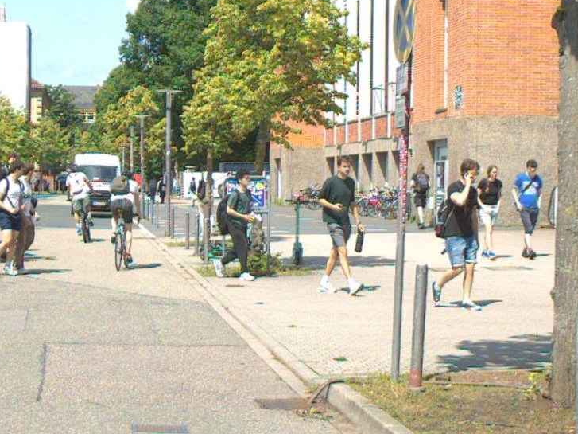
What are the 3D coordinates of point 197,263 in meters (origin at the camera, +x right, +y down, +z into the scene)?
(-1.75, 0.84, 24.61)

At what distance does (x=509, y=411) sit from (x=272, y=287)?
11.0 meters

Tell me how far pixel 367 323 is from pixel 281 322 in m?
0.99

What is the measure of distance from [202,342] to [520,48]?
1049 inches

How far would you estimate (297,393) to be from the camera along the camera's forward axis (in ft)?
33.4

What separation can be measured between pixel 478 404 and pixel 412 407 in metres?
0.43

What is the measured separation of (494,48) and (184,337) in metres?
26.0

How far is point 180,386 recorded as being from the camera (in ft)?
33.8

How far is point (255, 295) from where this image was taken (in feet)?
59.5

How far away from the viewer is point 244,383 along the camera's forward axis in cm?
1059

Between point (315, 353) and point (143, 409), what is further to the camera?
point (315, 353)

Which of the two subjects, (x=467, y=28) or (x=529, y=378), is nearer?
(x=529, y=378)

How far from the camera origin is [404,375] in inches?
390

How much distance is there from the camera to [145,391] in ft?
32.9

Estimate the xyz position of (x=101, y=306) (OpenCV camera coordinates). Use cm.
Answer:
(-236, 108, 1607)

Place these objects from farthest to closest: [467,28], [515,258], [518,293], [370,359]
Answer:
[467,28], [515,258], [518,293], [370,359]

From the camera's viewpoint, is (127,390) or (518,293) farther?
(518,293)

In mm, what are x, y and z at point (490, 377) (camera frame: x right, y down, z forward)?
(1619, 1231, 10741)

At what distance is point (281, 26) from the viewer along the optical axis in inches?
886

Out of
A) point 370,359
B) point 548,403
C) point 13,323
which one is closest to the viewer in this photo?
point 548,403

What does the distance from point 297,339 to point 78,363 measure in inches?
105

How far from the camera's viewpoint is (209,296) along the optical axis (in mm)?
18105

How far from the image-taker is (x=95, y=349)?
1230cm
